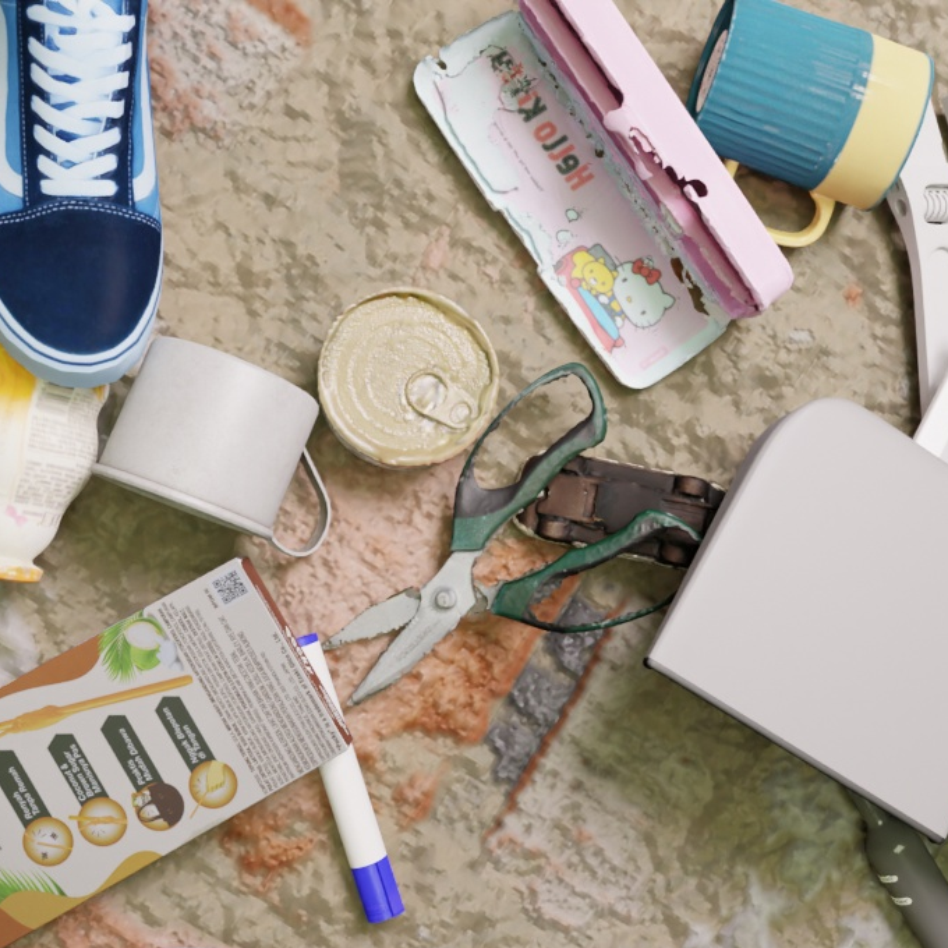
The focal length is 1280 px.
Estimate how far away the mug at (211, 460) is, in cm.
59.3
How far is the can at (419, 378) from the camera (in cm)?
62.4
